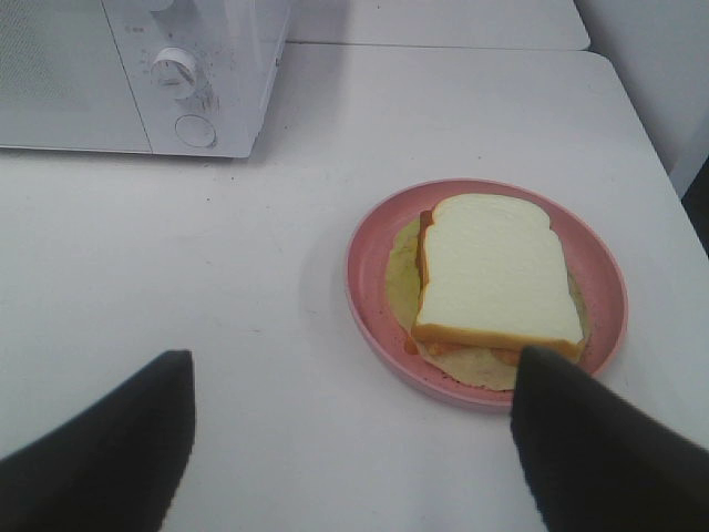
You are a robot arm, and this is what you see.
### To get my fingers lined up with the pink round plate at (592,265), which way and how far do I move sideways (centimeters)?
right 19.2

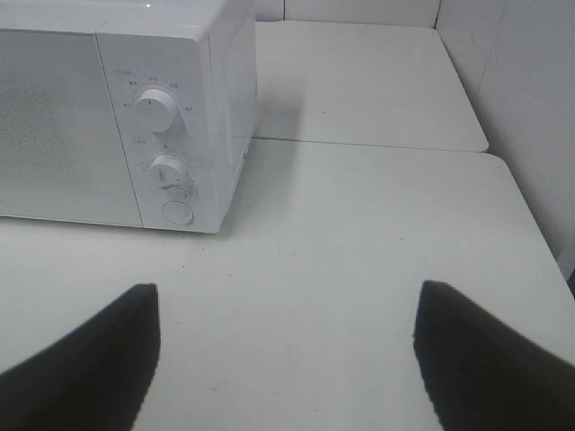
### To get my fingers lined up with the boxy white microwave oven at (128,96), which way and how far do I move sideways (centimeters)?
left 14.4

